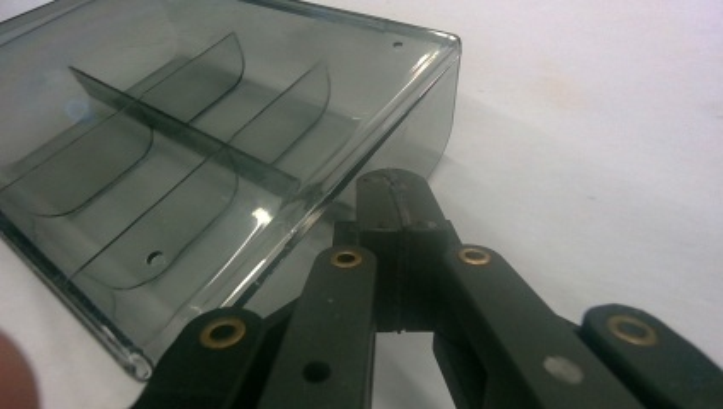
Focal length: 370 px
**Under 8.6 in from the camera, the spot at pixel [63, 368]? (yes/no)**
yes

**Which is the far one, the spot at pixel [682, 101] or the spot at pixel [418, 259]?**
spot at pixel [682, 101]

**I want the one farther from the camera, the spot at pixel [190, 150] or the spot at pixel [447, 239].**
spot at pixel [190, 150]

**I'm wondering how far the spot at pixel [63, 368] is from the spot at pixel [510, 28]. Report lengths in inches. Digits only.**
10.1

